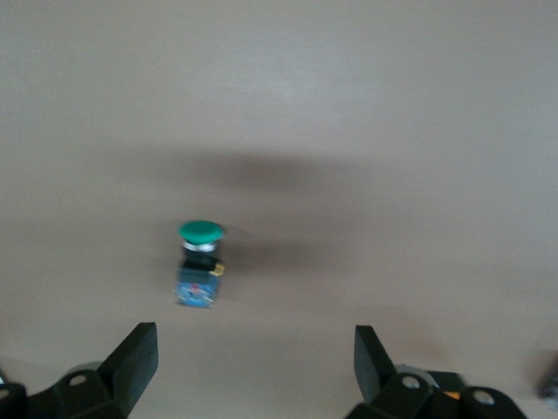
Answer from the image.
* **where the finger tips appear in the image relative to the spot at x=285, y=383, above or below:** Above.
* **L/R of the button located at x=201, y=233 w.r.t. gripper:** Left.
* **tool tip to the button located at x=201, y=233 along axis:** 0.150 meters.
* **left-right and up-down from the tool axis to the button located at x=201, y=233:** Left 0.061 meters, up 0.022 meters.
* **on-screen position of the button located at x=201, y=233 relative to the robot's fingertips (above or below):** Above.
